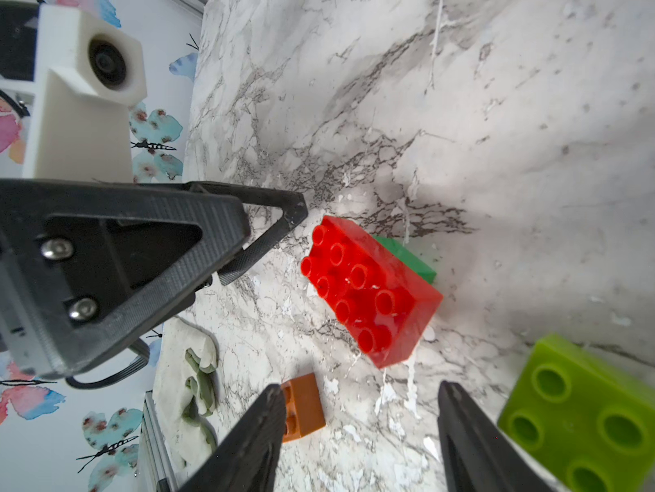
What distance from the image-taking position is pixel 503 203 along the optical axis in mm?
106

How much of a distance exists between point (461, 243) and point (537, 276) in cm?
3.2

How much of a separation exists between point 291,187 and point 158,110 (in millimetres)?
499

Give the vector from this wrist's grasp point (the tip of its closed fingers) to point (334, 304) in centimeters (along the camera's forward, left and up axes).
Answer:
(2.4, 0.7, 2.7)

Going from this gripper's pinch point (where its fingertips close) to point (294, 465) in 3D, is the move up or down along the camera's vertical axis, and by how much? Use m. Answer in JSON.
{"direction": "down", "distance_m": 0.099}

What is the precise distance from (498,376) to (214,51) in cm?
54.2

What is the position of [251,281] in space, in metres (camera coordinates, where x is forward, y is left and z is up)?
(0.279, 0.072, -0.033)

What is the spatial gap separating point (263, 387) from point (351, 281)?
0.184 m

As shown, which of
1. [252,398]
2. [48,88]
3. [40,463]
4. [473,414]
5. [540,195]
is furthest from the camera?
[40,463]

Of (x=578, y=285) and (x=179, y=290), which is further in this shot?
(x=179, y=290)

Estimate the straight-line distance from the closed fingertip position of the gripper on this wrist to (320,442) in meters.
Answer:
0.115

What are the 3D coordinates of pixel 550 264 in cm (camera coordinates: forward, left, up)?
(9.2, -8.1, -0.6)

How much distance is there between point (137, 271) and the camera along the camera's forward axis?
121 mm

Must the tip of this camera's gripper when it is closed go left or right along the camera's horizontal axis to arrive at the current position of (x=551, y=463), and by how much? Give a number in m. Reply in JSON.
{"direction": "right", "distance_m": 0.053}

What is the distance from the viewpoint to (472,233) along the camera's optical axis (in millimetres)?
115

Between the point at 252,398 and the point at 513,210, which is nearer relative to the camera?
the point at 513,210

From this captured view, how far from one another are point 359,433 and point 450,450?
8.7 centimetres

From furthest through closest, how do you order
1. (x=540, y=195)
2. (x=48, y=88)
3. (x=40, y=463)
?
(x=40, y=463) > (x=48, y=88) > (x=540, y=195)

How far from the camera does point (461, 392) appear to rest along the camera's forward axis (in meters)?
0.085

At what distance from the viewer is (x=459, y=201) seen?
0.121m

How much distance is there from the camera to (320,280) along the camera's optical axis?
0.413 feet

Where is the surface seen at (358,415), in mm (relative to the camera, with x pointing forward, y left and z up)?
(160, -19, -92)

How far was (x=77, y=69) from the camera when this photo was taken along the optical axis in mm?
127

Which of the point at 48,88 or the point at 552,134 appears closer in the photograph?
the point at 552,134

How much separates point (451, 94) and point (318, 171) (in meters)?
0.106

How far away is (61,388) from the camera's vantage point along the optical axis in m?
0.558

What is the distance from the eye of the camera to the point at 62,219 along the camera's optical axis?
4.11 inches
